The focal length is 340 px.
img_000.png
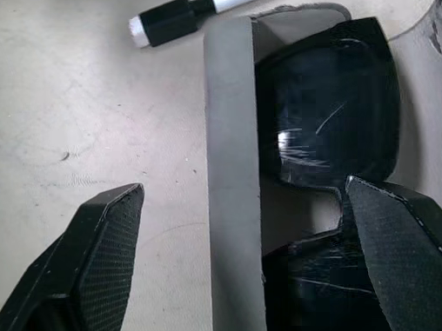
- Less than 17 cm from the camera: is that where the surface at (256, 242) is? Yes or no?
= yes
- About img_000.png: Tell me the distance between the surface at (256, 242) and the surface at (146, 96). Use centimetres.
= 9.4
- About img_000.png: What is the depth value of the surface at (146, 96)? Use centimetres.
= 16.1
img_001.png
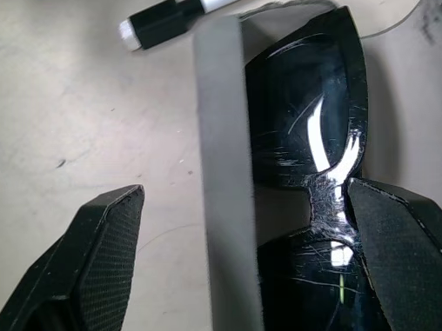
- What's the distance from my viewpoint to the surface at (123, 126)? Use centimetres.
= 15.8
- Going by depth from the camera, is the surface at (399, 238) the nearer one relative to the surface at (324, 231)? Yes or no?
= yes
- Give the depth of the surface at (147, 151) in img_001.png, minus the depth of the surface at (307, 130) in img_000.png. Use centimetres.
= 3.1
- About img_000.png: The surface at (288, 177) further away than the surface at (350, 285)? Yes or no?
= yes
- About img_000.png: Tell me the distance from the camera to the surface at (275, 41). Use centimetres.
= 13.6
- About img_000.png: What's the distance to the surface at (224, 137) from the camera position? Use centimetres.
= 11.2
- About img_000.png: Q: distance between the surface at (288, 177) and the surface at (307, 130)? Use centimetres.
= 1.8
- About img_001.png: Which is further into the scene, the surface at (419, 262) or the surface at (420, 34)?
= surface at (420, 34)
